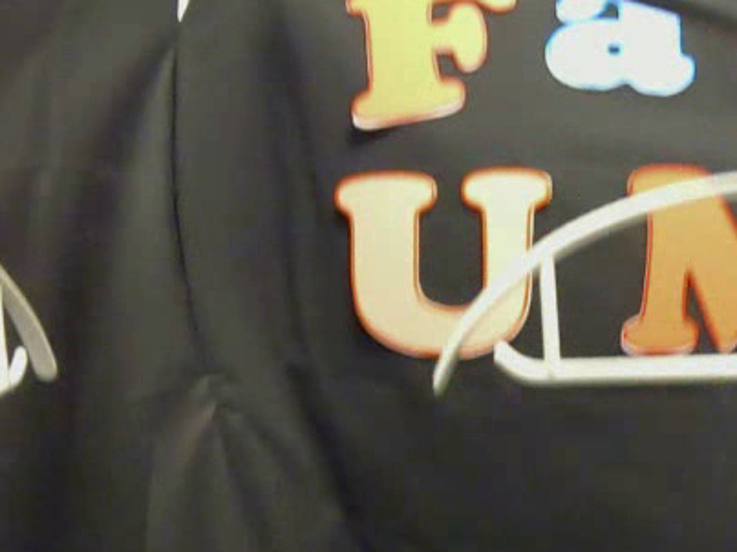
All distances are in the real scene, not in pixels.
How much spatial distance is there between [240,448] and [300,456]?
0.108 m

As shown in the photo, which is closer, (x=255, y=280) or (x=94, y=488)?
(x=94, y=488)

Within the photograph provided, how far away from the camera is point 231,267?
963 mm

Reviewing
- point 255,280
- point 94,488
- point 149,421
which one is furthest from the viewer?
point 255,280

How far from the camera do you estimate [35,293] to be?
2.159ft

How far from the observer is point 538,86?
0.805 m

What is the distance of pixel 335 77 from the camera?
905mm

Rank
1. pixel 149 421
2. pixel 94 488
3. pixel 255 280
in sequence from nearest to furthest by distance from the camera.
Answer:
pixel 94 488
pixel 149 421
pixel 255 280

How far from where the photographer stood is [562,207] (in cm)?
79.5

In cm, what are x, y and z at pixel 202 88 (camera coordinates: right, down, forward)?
(-30.7, -37.7, 96.1)

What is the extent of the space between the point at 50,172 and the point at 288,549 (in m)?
0.811

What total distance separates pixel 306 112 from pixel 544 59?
381 millimetres

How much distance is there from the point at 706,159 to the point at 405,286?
1.642 feet

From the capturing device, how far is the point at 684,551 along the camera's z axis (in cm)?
76.8

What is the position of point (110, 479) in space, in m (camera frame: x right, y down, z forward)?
(-0.381, 0.298, 0.724)

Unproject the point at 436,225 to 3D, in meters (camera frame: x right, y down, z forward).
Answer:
(0.097, -0.085, 0.857)

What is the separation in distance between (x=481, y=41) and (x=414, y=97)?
0.470ft

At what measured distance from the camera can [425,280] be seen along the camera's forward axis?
0.864 meters

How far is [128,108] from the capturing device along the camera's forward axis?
0.851m

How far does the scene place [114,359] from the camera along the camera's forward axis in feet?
2.549

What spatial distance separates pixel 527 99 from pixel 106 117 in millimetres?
628

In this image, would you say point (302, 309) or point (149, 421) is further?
point (302, 309)

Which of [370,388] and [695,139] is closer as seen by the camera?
[695,139]
